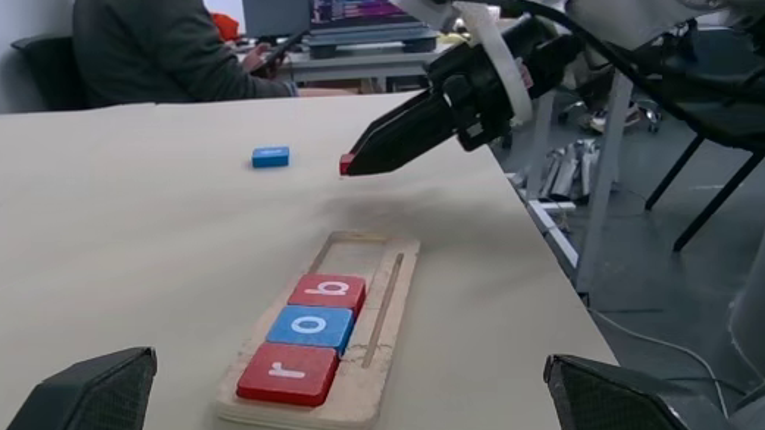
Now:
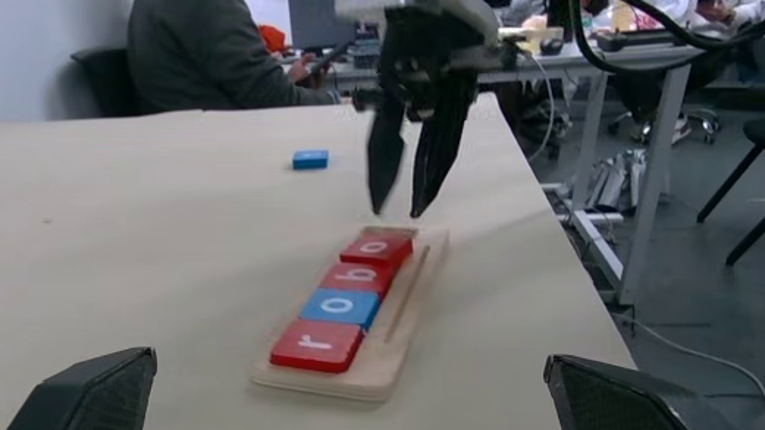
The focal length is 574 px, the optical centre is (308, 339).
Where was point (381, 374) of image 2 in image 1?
[361, 406]
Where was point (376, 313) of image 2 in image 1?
[351, 332]
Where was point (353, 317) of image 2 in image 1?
[326, 339]
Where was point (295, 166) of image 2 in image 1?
[255, 164]
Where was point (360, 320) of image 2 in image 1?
[335, 342]
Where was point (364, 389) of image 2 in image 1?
[344, 424]
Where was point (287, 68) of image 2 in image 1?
[241, 57]
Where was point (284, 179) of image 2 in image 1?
[244, 179]
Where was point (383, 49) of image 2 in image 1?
moved
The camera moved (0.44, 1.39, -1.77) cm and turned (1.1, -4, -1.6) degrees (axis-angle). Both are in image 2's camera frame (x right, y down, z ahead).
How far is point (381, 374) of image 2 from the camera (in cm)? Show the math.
Same point in image 1: (361, 406)
Lens distortion: small
With the camera's turn undone = (361, 406) rotated by (-1.1, 4, 1.6) degrees = (400, 420)
Disparity in y = 420 - 374 = 46 px
Pixels from centre = 420 - 339 = 81 px
Depth = (focal length * move down - pixels from centre * move ahead) / disparity = (574 * 1.39 - 81 * (-1.77)) / 46 = (797.86 - (-143.37)) / 46 = 941.23 / 46 = 20.5 cm
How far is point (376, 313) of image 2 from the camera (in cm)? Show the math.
Same point in image 1: (351, 332)
Lens distortion: small
With the camera's turn undone = (351, 332) rotated by (-1.1, 4, 1.6) degrees = (392, 345)
Disparity in y = 345 - 313 = 32 px
Pixels from centre = 345 - 339 = 6 px
Depth = (focal length * move down - pixels from centre * move ahead) / disparity = (574 * 1.39 - 6 * (-1.77)) / 32 = (797.86 - (-10.62)) / 32 = 808.48 / 32 = 25.3 cm
